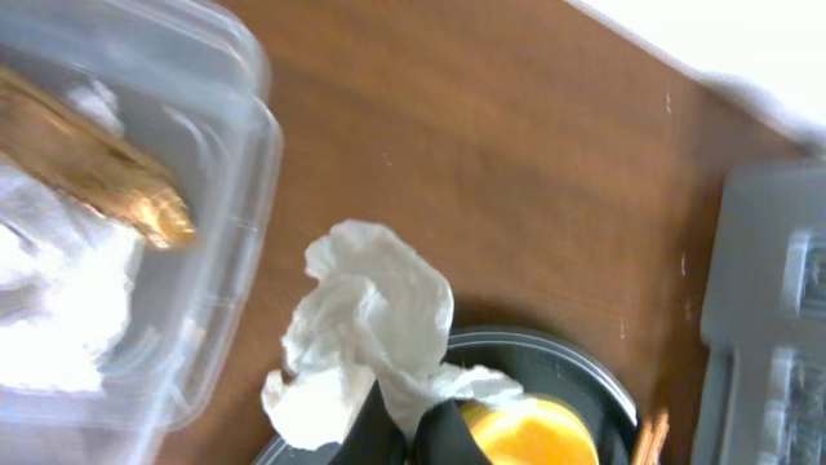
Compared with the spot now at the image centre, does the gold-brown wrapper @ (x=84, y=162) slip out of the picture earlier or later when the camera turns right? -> Earlier.
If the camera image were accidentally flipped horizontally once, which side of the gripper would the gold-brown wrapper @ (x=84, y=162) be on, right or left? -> Right.
